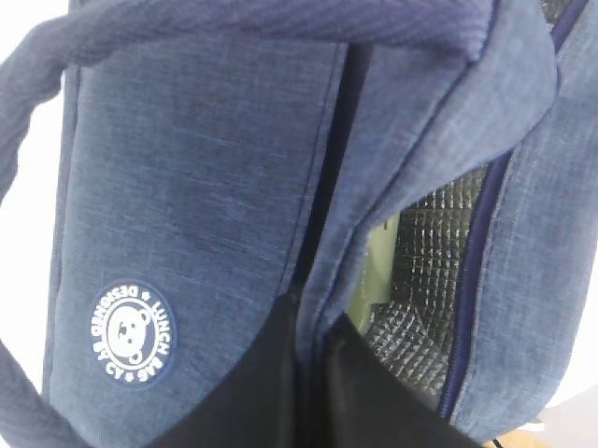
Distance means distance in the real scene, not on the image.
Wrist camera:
Calculate the distance from the point at (228, 402) to the point at (286, 368).
Answer: 14 mm
Which has the larger distance to the camera, the point at (228, 402) or the point at (269, 339)?
Answer: The point at (269, 339)
the depth at the point at (265, 408)?
Answer: 71 mm
